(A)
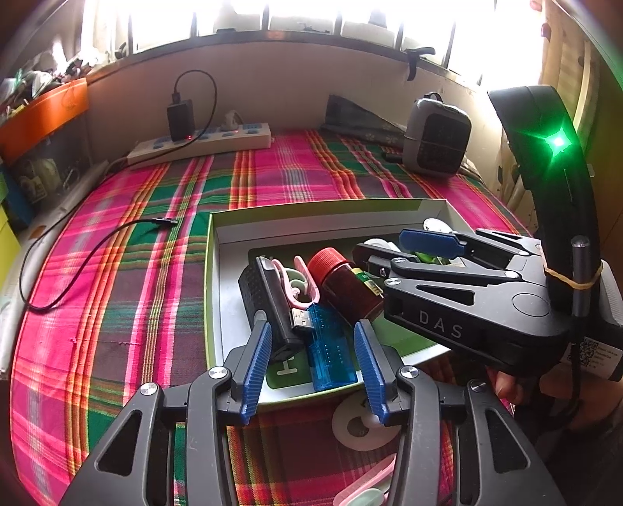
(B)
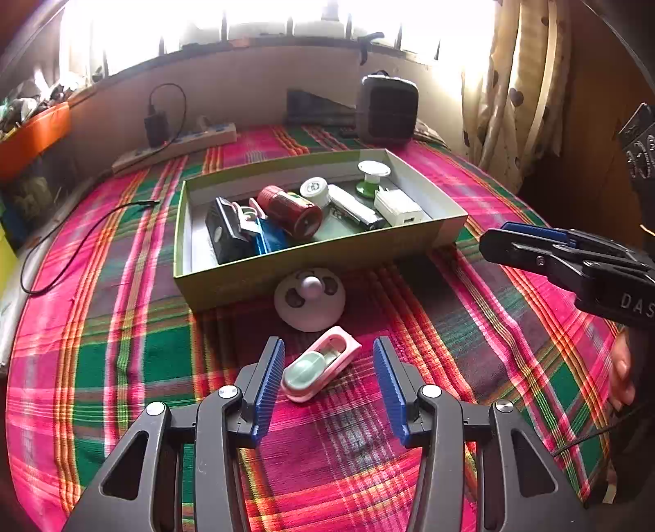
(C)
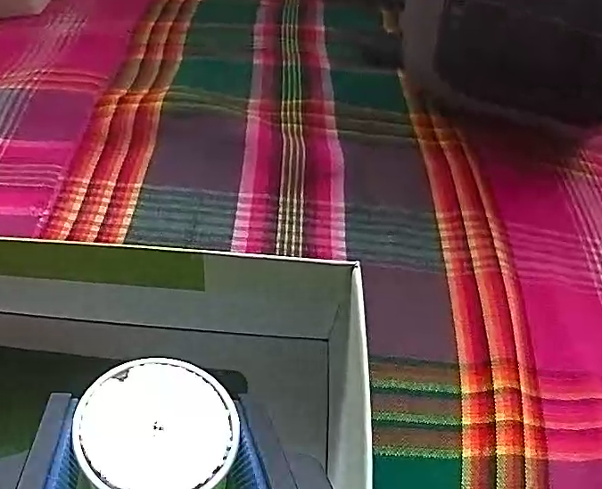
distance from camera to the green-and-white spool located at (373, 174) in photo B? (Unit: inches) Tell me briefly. Somewhere near 9.4 inches.
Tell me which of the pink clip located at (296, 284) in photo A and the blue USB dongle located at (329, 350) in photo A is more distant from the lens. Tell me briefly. The pink clip.
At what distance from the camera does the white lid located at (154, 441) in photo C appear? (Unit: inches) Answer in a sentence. It's roughly 4.0 inches from the lens.
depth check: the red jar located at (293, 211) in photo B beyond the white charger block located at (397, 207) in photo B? No.
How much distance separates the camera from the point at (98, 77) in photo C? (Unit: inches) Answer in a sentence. It's 9.7 inches away.
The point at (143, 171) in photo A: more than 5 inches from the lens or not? Yes.
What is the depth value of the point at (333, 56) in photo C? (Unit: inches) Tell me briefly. About 11.1 inches.
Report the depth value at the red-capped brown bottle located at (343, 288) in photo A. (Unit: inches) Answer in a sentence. The depth is 6.0 inches.
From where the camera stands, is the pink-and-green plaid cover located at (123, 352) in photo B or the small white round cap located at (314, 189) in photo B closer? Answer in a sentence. The nearer one is the pink-and-green plaid cover.
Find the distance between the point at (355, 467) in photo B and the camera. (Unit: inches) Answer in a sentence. The depth is 4.0 inches.
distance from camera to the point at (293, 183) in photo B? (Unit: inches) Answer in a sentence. I'd estimate 10.6 inches.
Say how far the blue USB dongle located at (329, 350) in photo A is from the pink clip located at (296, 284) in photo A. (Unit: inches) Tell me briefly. About 2.1 inches apart.
